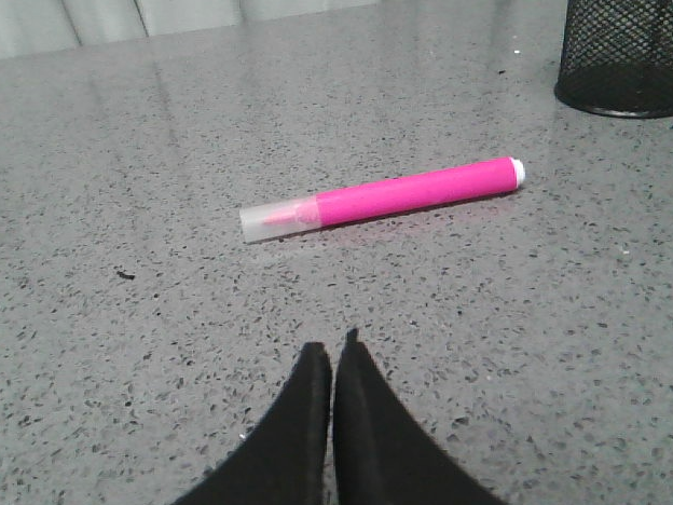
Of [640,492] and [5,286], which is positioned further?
[5,286]

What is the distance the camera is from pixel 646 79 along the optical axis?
0.274m

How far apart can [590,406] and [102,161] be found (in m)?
0.292

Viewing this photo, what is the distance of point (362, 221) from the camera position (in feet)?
0.780

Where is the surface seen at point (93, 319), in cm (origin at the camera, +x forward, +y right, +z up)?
(20.5, -9.3, -2.6)

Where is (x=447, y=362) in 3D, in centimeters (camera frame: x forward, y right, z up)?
(16.8, 3.5, -3.4)

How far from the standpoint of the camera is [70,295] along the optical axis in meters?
0.219

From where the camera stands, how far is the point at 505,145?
0.280 meters

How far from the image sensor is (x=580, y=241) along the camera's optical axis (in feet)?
0.683

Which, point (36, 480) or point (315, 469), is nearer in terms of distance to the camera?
point (315, 469)

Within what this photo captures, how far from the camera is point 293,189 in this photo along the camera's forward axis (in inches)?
10.62

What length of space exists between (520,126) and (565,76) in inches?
1.66

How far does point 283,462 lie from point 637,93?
0.288 metres

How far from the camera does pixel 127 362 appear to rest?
18.4 centimetres

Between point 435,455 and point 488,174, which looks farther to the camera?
point 488,174

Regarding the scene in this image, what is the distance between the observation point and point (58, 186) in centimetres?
30.4

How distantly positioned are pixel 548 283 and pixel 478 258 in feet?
0.090

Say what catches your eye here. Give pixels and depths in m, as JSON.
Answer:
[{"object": "pen", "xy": [382, 199], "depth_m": 0.233}]
